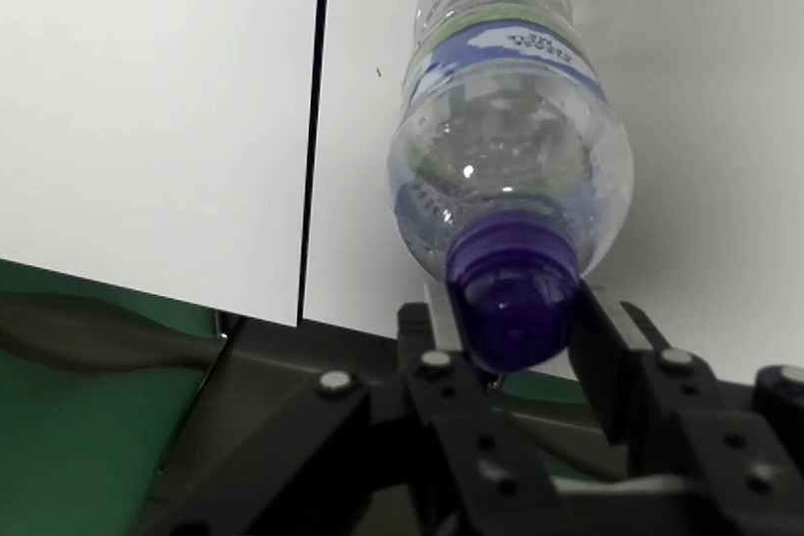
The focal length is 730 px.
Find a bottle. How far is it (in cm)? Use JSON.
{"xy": [511, 138], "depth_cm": 18.7}
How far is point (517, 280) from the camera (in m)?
0.159
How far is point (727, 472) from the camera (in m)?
0.092
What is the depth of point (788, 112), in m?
0.392
